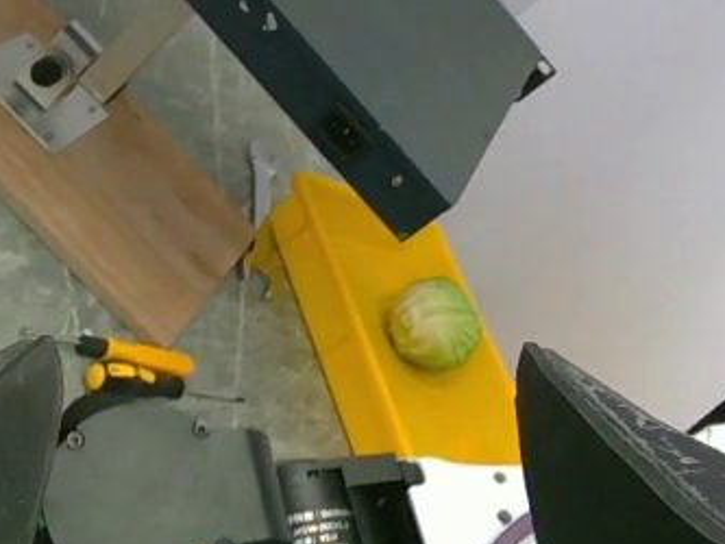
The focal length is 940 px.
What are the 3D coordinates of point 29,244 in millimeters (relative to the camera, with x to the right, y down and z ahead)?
(-247, -20, 685)

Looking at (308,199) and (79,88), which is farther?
(308,199)

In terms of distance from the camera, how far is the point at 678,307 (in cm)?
102.8

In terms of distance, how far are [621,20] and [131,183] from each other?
2.158ft

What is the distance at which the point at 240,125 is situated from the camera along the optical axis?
1.024m

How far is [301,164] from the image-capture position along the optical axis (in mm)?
1076

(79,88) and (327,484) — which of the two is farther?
(79,88)

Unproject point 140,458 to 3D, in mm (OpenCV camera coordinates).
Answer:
(-61, 51, 256)

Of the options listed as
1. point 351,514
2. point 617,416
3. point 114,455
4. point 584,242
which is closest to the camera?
point 617,416

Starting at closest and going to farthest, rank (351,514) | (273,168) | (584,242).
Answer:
(351,514) → (273,168) → (584,242)

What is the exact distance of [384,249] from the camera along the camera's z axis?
3.569ft

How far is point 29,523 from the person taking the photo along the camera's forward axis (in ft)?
0.430

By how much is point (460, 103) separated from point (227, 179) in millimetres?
395

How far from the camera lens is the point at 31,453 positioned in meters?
0.132

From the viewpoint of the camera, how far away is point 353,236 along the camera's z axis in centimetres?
104.0

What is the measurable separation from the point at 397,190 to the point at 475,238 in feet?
2.289

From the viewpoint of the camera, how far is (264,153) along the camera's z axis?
102.5 cm

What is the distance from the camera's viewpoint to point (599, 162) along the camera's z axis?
1124 millimetres

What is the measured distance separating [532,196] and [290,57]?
2.324 ft

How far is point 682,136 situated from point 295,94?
67.2 cm

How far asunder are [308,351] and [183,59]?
1.196 ft

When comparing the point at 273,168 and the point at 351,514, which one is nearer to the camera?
the point at 351,514

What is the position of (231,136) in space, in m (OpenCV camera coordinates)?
(-0.140, -0.145, 0.996)
